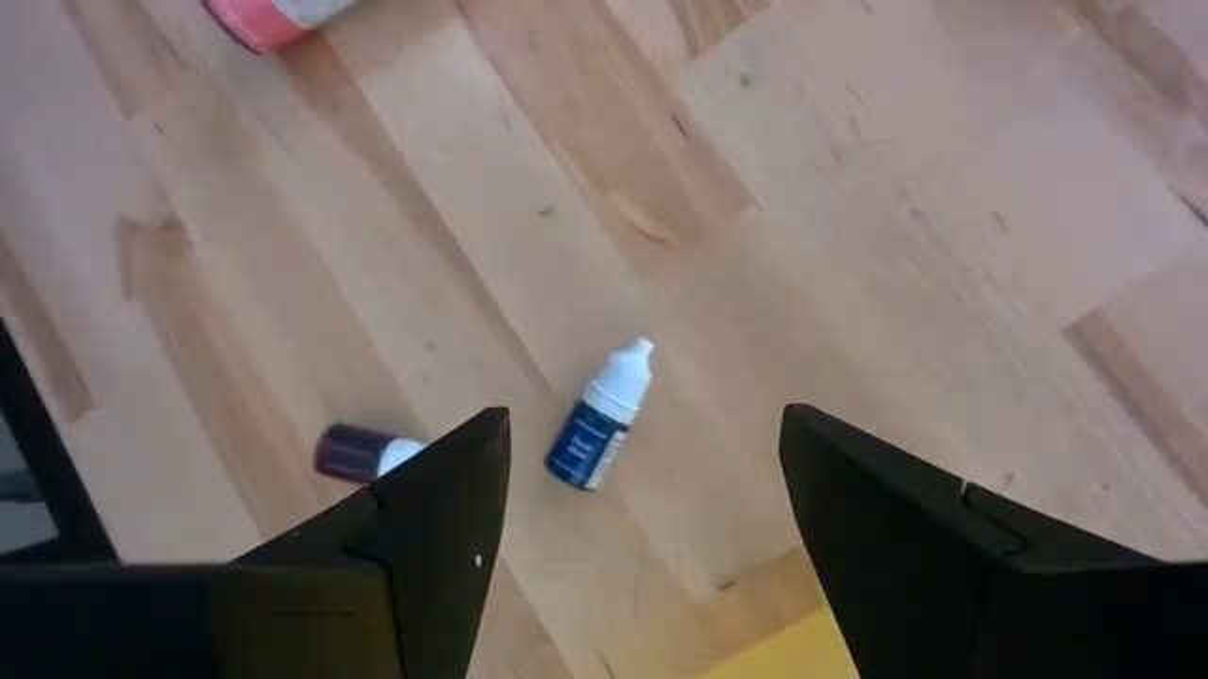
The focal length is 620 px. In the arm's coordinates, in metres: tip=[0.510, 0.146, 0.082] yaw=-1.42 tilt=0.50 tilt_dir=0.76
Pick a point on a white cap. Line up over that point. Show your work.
White cap: at (623, 380)
Where the gripper would land: (715, 408)
Offset right in the image ≈ -0.024 m
Offset up in the image ≈ 0.009 m
Image right, in the arm's axes = (cos(yaw), sin(yaw)) = (cos(-1.42), sin(-1.42)) = (0.150, -0.989)
Image up, in the arm's axes = (-sin(yaw), cos(yaw)) = (0.989, 0.150)
Move = offset right × image right + offset up × image up = -0.024 × (0.150, -0.989) + 0.009 × (0.989, 0.150) = (0.005, 0.025) m
Goal = tip + move = (0.510, 0.146) + (0.005, 0.025) = (0.515, 0.171) m
Length of the move = √(0.005² + 0.025²) = 0.025 m
Lined up to begin with (within 0.02 m)? 0.025 ≥ 0.02, so no
